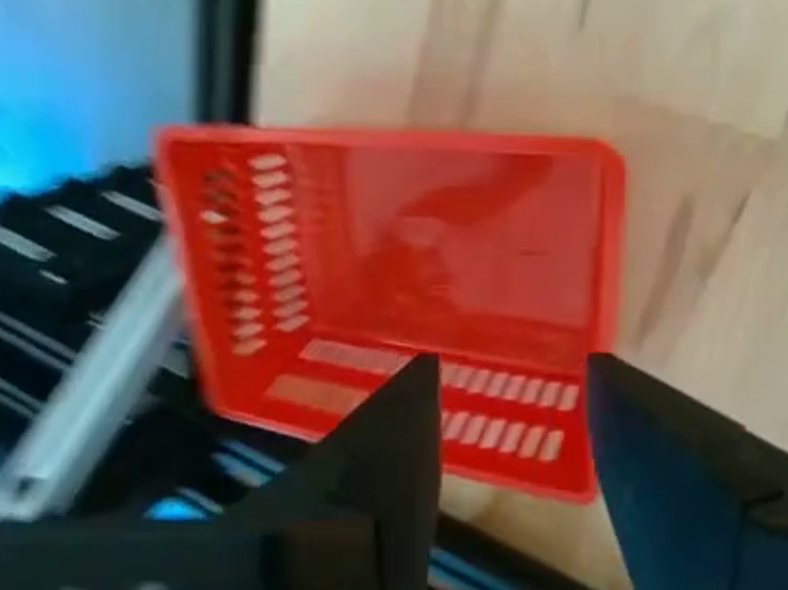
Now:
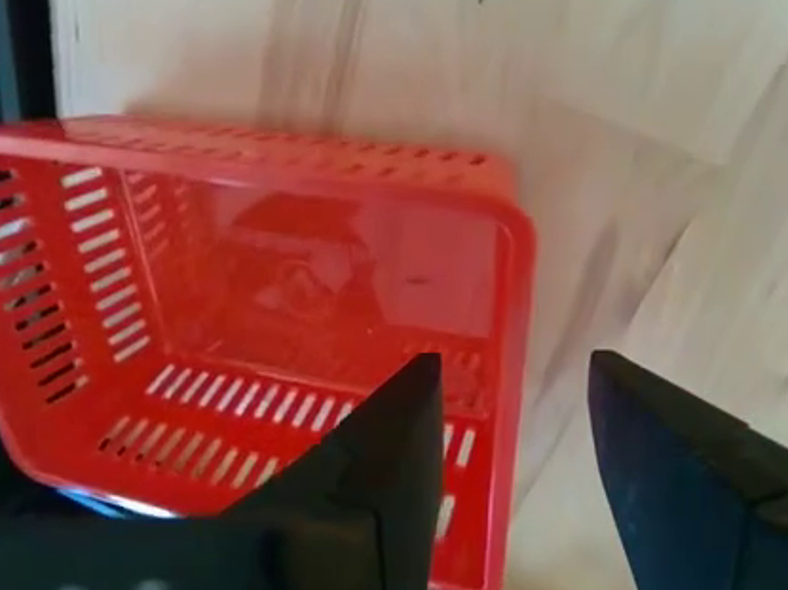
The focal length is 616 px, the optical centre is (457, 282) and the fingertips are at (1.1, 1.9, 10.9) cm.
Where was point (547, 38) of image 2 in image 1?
[632, 50]
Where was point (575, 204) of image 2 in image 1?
[659, 182]
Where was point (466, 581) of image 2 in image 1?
[568, 487]
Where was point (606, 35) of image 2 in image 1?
[678, 41]
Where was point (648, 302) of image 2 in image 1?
[723, 259]
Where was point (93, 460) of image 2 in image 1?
[270, 403]
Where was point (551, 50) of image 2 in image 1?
[636, 59]
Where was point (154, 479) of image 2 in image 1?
[316, 420]
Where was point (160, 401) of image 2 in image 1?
[314, 363]
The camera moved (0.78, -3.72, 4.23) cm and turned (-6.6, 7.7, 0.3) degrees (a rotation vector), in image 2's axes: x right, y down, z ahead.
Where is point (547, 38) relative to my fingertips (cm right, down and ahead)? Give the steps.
Match in image 1: (632, 50)
Lens distortion: small
Corrected for the turn = (632, 50) rotated by (6.6, -7.7, -0.3) degrees = (550, -28)
Disparity in y = -28 − 38 = -66 px
Pixels from centre = -28 − 282 = -310 px
Depth = (focal length × move down − pixels from centre × move ahead) ÷ disparity = (616 × (-3.72) − (-310) × 4.23) ÷ (-66) = (-2291.52 − (-1311.3)) ÷ (-66) = -980.22 ÷ (-66) = 14.9 cm
Right of the camera = (x − centre x) × depth ÷ focal length = (547 − 457) × 14.9 ÷ 616 = 2.2 cm
Down from the camera = (y − centre y) × depth ÷ focal length = (38 − 282) × 14.9 ÷ 616 = -5.9 cm
From the fingertips = (right, down, depth) − fingertips = (2.2, -5.9, 14.9) − (1.1, 1.9, 10.9) = (1.1, -7.8, 4.0) cm
Between the fingers? no
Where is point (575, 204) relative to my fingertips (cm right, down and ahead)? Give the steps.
Match in image 1: (659, 182)
Lens distortion: small
Corrected for the turn = (659, 182) rotated by (6.6, -7.7, -0.3) degrees = (574, 111)
Disparity in y = 111 − 204 = -93 px
Pixels from centre = 111 − 282 = -171 px
Depth = (focal length × move down − pixels from centre × move ahead) ÷ disparity = (616 × (-3.72) − (-171) × 4.23) ÷ (-93) = (-2291.52 − (-723.33)) ÷ (-93) = -1568.19 ÷ (-93) = 16.9 cm
Right of the camera = (x − centre x) × depth ÷ focal length = (575 − 457) × 16.9 ÷ 616 = 3.2 cm
Down from the camera = (y − centre y) × depth ÷ focal length = (204 − 282) × 16.9 ÷ 616 = -2.1 cm
From the fingertips = (right, down, depth) − fingertips = (3.2, -2.1, 16.9) − (1.1, 1.9, 10.9) = (2.1, -4.0, 6.0) cm
Between the fingers? no
